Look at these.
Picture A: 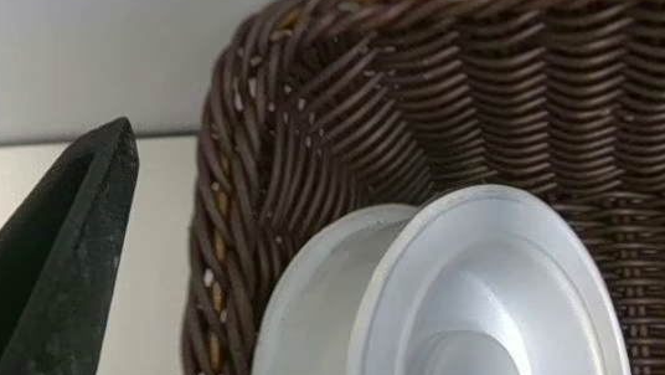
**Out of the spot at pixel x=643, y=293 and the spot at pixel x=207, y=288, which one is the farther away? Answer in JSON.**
{"answer": "spot at pixel x=643, y=293"}

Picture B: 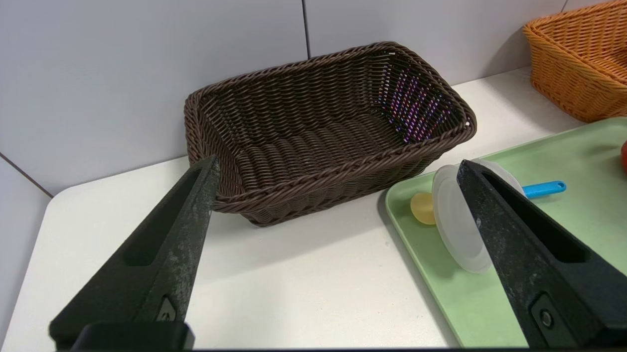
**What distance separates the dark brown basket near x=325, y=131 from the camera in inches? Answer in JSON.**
{"answer_in": 18.6}

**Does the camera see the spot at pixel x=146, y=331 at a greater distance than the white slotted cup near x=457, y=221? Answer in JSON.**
{"answer": false}

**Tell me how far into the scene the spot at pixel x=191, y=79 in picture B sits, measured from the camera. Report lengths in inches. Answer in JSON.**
{"answer_in": 15.8}

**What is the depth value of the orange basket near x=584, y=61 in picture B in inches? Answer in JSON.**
{"answer_in": 15.9}

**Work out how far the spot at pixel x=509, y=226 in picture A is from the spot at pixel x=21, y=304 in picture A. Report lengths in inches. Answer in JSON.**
{"answer_in": 5.3}

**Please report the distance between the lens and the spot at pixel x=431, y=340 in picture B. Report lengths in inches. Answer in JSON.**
{"answer_in": 11.4}

